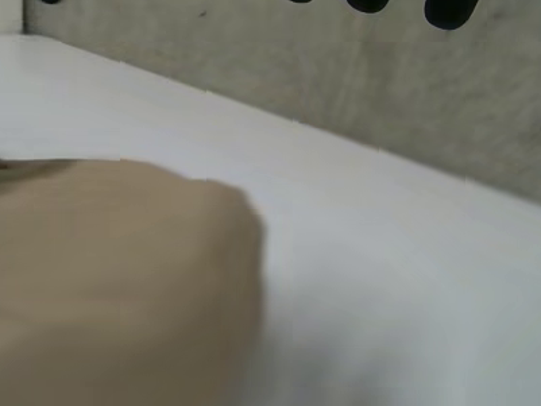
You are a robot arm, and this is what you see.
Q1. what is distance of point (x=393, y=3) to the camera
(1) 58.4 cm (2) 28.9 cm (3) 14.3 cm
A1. 1

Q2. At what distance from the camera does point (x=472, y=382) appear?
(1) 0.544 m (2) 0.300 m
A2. 2

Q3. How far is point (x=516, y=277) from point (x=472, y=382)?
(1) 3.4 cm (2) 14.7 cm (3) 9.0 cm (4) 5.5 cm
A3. 2

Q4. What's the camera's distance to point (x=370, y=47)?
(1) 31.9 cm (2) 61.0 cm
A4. 2

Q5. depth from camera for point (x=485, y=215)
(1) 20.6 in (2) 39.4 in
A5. 1

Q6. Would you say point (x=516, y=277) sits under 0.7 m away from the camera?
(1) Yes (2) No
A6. 1

